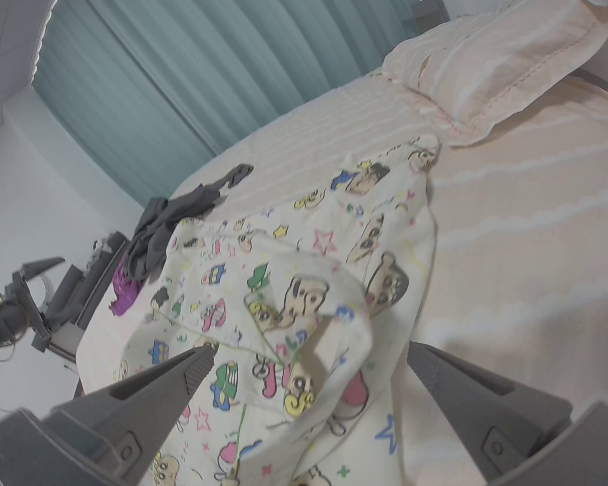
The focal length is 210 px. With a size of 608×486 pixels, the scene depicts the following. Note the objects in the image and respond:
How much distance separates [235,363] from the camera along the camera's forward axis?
0.179 metres

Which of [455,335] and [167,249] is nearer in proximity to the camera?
[455,335]

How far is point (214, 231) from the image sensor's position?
0.403m

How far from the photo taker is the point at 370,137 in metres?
0.330

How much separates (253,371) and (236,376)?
0.021 meters

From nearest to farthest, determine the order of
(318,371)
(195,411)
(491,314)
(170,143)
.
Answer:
(491,314) < (318,371) < (195,411) < (170,143)

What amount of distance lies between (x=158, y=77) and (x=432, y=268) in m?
1.970

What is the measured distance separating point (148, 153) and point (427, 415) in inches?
97.35

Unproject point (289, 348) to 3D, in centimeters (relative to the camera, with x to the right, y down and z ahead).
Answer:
(-1.2, 8.4, 15.5)

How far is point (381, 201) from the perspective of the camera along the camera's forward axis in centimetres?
19.3

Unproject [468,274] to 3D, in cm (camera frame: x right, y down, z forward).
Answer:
(11.8, 2.2, 12.3)

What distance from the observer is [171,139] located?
1540mm

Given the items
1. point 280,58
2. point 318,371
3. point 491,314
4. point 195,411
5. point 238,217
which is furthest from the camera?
point 280,58

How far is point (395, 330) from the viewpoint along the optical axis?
0.130 metres

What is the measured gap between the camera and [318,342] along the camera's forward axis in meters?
0.154

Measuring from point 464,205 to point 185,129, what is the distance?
193.7 centimetres

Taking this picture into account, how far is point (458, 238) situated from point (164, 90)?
1954 mm

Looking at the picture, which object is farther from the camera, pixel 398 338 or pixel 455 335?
pixel 398 338

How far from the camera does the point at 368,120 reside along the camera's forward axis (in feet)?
1.262

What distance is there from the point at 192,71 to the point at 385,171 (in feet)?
5.426

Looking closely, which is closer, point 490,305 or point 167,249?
point 490,305

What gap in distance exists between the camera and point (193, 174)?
1.360m

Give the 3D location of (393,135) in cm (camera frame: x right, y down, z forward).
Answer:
(14.3, -17.2, 29.4)
